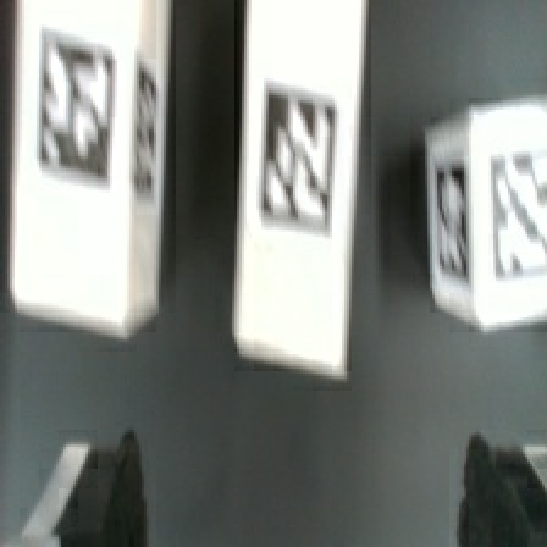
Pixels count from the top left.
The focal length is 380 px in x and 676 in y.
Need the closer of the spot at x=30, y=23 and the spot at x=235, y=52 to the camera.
spot at x=30, y=23

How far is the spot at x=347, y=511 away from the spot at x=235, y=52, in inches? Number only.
3.8

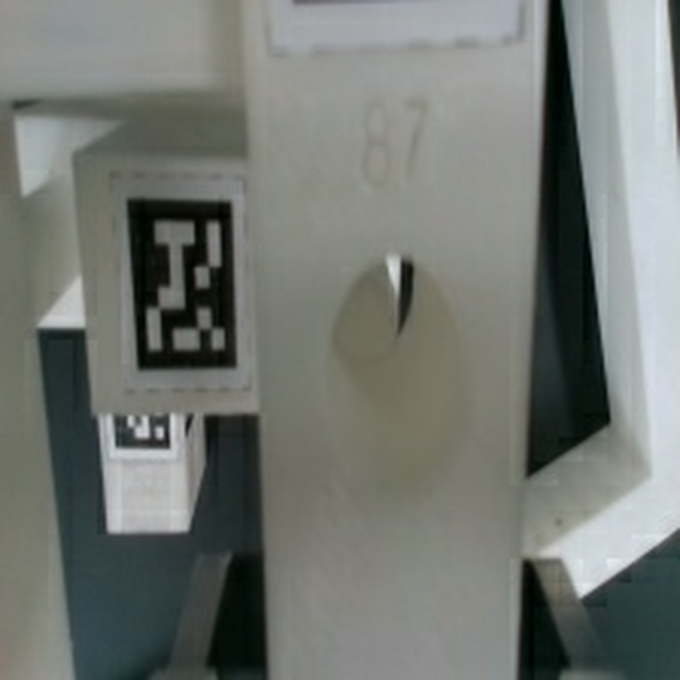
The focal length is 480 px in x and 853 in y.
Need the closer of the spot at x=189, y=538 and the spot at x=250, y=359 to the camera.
spot at x=250, y=359

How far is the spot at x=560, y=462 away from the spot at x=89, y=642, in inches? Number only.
8.8

